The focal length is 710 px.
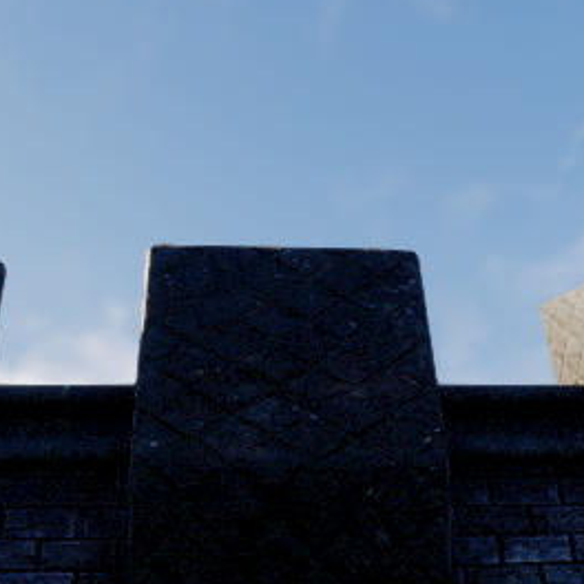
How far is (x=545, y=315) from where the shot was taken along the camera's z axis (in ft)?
16.1

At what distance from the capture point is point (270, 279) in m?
3.50

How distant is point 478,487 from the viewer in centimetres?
347

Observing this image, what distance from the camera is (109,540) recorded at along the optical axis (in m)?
3.20

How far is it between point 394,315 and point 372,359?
279 millimetres

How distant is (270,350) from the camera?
10.7ft

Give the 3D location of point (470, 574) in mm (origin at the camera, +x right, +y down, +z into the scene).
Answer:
(860, 1359, 3204)

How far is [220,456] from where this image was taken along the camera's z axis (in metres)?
2.94

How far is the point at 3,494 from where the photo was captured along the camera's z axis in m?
3.31

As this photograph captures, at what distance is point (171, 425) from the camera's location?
9.87 ft

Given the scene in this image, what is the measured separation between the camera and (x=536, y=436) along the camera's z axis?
362 centimetres

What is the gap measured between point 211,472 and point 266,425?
1.03ft

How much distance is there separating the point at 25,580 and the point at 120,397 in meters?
1.01

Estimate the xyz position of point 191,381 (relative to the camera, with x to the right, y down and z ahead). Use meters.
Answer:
(-0.44, 0.41, 3.14)

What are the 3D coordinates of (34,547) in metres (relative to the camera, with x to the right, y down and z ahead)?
(-1.20, 1.19, 3.16)
